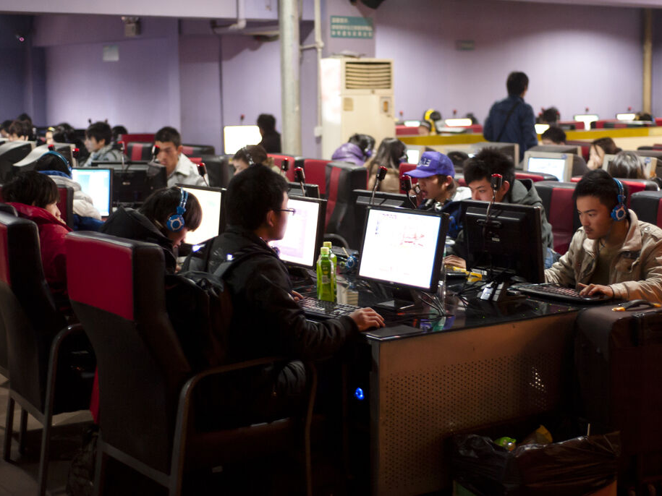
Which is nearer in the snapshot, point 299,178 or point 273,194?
point 273,194

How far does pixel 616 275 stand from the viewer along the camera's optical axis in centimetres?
326

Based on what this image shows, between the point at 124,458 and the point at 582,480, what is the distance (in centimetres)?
139

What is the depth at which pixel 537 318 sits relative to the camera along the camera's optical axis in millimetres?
2991

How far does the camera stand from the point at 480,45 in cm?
1548

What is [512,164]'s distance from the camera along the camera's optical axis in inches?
160

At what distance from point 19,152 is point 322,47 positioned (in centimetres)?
368

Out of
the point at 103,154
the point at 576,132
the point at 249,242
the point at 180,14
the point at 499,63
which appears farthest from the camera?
the point at 499,63

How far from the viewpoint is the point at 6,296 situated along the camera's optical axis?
9.88 feet

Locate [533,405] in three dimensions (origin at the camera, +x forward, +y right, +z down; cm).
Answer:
(308, 72, 56)

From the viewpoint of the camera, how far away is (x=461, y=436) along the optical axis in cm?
282

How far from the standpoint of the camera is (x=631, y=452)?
115 inches

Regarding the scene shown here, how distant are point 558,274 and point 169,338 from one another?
183 centimetres

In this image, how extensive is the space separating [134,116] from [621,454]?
11704mm

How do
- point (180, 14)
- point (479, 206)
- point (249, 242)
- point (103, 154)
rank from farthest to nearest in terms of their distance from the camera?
point (180, 14)
point (103, 154)
point (479, 206)
point (249, 242)

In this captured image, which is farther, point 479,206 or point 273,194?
point 479,206

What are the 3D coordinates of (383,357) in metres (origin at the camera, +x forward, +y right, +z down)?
(2.71, 0.16, 0.34)

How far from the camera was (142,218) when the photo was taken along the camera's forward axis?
9.76 ft

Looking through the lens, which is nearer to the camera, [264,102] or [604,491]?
[604,491]

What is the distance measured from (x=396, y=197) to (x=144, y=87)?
1029 centimetres

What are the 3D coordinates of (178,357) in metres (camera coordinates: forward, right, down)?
(2.34, -0.41, 0.30)

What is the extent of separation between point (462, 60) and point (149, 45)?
18.5ft

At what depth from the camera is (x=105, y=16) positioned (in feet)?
44.8
